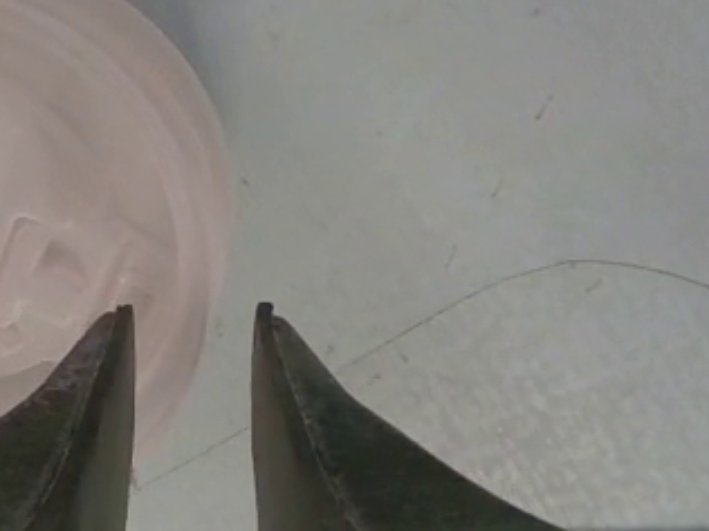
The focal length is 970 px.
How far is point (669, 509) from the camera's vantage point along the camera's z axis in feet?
0.748

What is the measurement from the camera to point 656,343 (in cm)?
21.0

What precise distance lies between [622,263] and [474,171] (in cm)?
3.5

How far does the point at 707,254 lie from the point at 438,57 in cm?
6.6

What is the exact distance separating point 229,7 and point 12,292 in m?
0.067

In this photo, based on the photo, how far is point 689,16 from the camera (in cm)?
18.1

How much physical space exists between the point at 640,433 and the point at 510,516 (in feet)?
0.482

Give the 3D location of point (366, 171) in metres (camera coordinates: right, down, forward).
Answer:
(0.002, -0.019, 0.195)

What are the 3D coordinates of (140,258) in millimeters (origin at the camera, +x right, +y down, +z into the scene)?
(-37, -1, 164)

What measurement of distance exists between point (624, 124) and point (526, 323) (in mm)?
46

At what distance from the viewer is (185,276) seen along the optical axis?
0.539 ft

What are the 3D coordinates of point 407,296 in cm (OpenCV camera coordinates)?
(1.0, 0.6, 20.7)

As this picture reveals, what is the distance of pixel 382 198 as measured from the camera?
0.648ft

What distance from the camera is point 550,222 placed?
0.199 meters

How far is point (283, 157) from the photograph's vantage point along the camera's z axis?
194 mm

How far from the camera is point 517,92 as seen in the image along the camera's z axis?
0.187 m

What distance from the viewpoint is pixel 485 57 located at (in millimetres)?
185
